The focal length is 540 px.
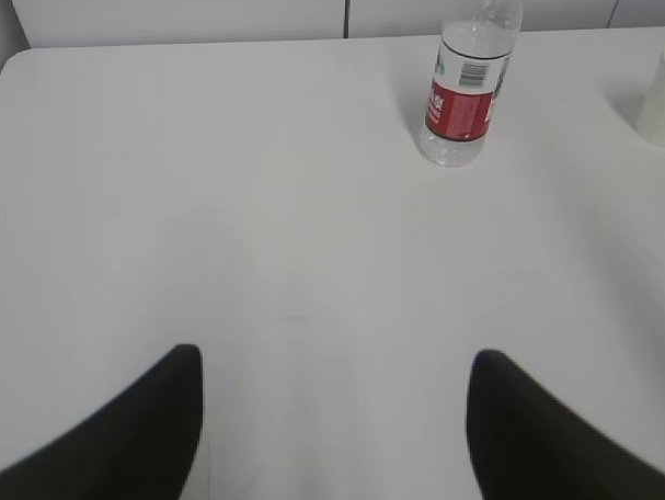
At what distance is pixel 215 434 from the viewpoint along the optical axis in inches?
13.76

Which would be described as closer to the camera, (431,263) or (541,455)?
(541,455)

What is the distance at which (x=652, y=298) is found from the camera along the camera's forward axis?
1.413ft

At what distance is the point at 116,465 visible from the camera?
77mm

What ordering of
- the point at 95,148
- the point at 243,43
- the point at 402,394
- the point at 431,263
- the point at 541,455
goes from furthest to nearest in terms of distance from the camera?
the point at 243,43 → the point at 95,148 → the point at 431,263 → the point at 402,394 → the point at 541,455

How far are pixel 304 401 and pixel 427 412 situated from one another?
8.2 centimetres

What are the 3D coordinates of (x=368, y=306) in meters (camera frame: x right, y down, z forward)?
(0.028, 0.043, 0.417)

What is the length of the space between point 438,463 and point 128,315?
0.242 meters

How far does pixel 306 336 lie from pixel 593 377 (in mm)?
203

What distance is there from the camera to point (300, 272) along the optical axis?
43.8 cm

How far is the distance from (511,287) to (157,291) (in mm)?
279

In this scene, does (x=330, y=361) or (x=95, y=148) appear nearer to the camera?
(x=330, y=361)

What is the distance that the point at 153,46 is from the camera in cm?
67.1

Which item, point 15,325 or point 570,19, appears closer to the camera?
point 15,325

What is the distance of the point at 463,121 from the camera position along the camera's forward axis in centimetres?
49.1

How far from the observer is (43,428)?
350 mm

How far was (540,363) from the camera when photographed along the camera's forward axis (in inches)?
15.33

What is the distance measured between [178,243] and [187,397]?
14.29 inches

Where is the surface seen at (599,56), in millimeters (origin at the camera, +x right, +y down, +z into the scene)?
(340, -246, 684)

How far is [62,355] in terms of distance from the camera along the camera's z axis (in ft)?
1.255

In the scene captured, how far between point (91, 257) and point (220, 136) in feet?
0.609

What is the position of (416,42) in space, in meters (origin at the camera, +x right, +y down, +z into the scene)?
(0.111, -0.272, 0.699)

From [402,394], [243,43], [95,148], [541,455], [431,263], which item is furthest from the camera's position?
[243,43]
